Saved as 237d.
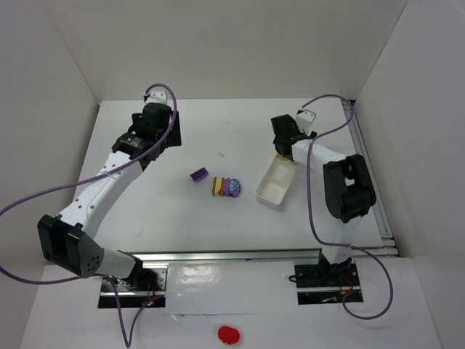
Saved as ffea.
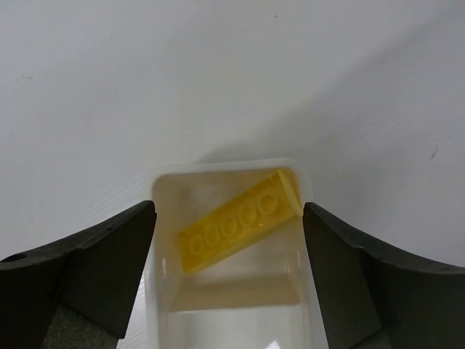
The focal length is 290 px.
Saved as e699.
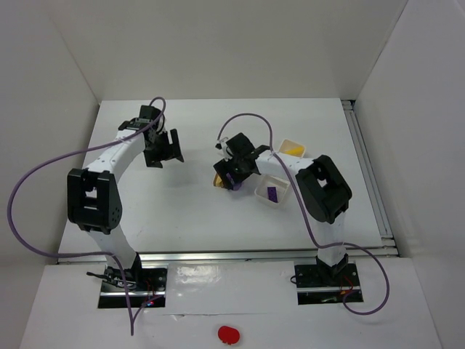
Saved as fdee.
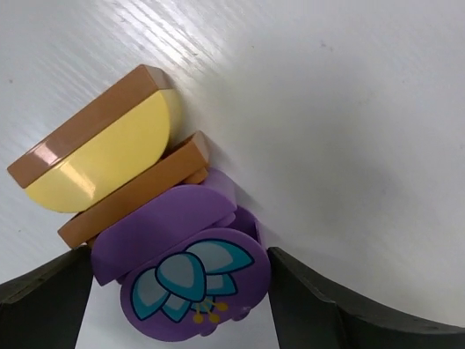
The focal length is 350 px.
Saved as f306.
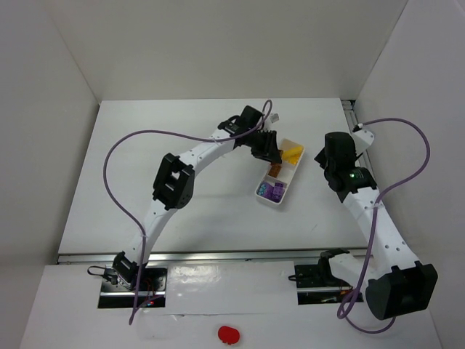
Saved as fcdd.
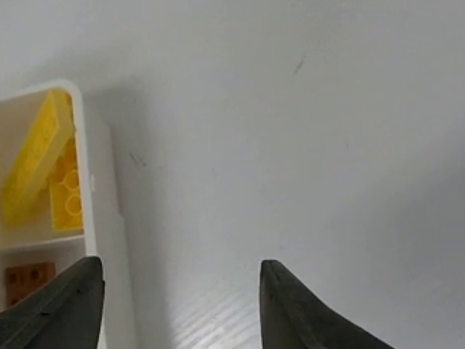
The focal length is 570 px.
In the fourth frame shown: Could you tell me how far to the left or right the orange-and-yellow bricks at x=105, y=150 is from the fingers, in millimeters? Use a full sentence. Compared with the fingertips, the orange-and-yellow bricks at x=105, y=150 sit off to the side by 24 mm left.
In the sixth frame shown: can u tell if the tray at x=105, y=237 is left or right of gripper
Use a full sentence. Relative to the gripper, the tray at x=105, y=237 is on the left.
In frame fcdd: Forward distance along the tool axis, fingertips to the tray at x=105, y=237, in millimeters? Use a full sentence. The approach depth from the fingertips to the tray at x=105, y=237 is about 112 mm.
